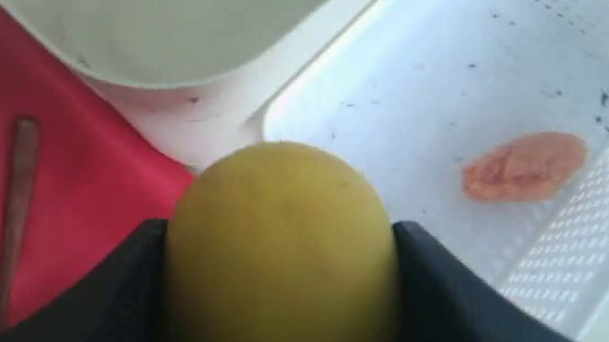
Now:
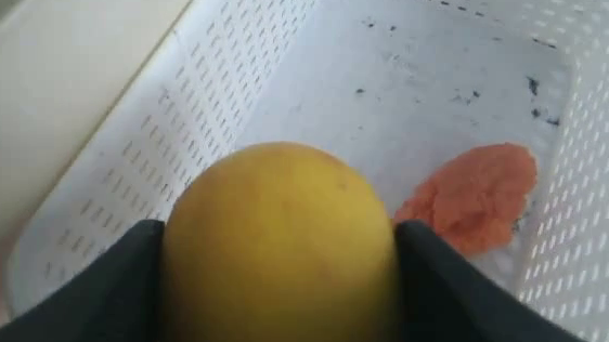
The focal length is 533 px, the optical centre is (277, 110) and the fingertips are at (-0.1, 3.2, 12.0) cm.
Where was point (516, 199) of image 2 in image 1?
[564, 174]
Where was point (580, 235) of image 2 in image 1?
[602, 206]
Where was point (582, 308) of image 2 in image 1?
[586, 260]
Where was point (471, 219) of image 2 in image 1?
[529, 177]
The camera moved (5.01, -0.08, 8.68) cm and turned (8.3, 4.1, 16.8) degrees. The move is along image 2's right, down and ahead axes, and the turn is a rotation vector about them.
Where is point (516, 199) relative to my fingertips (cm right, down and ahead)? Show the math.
Match in image 1: (564, 174)
Lens distortion: small, but the shift is too small to rely on once the turn is undone
Depth by eye: about 19.1 cm
Right of the camera = (x - centre x) * depth / focal length = (516 - 277) * 19.1 / 533 = 8.6 cm
Down from the camera = (y - centre y) * depth / focal length = (199 - 110) * 19.1 / 533 = 3.2 cm
From the fingertips = (right, down, depth) - fingertips = (8.6, 3.2, 19.1) - (-0.1, 3.2, 12.0) = (8.7, 0.0, 7.1) cm
Between the fingers? no
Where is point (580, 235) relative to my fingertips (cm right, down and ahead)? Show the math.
Match in image 1: (602, 206)
Lens distortion: too large to triangulate
Depth by eye: about 17.2 cm
Right of the camera = (x - centre x) * depth / focal length = (580 - 277) * 17.2 / 533 = 9.8 cm
Down from the camera = (y - centre y) * depth / focal length = (235 - 110) * 17.2 / 533 = 4.0 cm
From the fingertips = (right, down, depth) - fingertips = (9.8, 4.0, 17.2) - (-0.1, 3.2, 12.0) = (9.9, 0.8, 5.2) cm
Between the fingers? no
